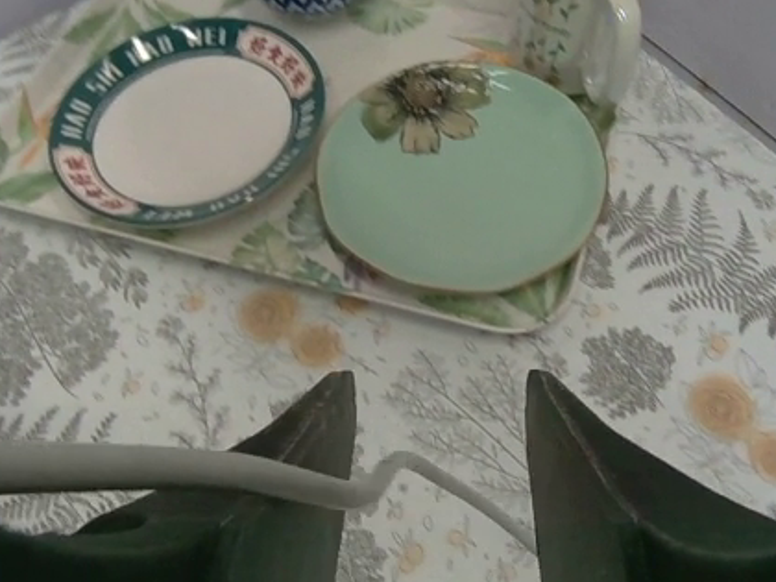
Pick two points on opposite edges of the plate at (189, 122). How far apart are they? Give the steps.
True span ≈ 19.9 cm
Edge pixels: (52, 167), (322, 77)
Apparent span = √((322 - 52)² + (167 - 77)²) = 285 px
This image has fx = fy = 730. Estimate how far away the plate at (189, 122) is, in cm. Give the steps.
Distance = focal length · true span / apparent span = 730 · 19.9 / 285 = 51.0 cm
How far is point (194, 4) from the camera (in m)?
0.623
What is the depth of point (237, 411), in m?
0.440
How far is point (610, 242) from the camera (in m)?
0.496
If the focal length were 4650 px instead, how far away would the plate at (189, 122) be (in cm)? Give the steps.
Distance = focal length · true span / apparent span = 4650 · 19.9 / 285 = 324.7 cm
